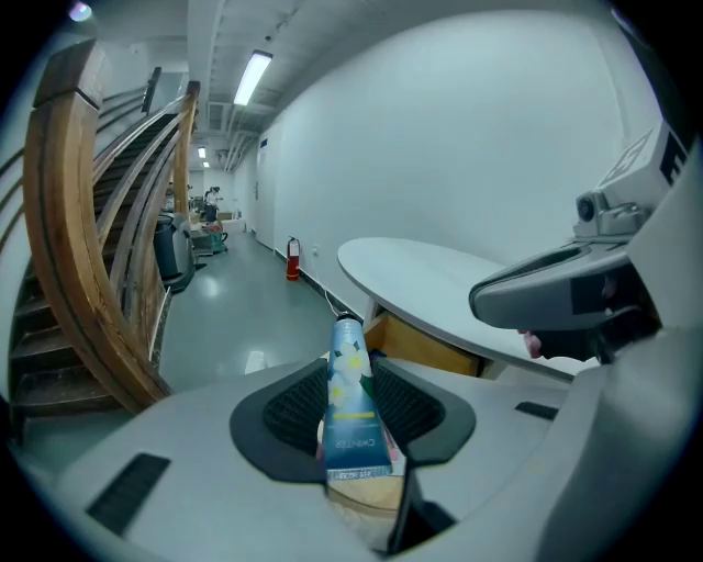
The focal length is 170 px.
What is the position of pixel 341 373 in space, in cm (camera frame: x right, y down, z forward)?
(-0.7, 6.3, 10.2)

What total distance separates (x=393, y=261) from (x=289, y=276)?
5.542 ft

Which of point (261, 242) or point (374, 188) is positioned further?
point (261, 242)

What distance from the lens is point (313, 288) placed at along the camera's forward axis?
5.769ft

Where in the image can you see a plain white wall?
(460,132)

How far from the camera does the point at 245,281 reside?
1.71 m

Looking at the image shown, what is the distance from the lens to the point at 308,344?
1.08 m

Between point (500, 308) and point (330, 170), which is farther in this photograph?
point (330, 170)

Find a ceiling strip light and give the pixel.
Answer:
(253, 78)

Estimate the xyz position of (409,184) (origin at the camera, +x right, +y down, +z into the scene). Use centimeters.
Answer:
(30.1, -50.1, 78.0)

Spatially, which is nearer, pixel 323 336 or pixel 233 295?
pixel 323 336

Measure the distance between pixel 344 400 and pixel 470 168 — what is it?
2.876 feet

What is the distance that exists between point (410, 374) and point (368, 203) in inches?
42.75

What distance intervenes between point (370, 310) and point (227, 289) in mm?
1729

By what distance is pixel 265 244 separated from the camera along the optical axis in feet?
9.65

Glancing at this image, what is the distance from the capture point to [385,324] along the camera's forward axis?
38.5 centimetres

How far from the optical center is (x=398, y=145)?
2.499 feet

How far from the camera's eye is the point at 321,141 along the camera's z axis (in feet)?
4.08

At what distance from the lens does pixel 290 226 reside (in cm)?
196.5

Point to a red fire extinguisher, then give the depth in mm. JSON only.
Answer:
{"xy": [292, 257], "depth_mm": 1723}
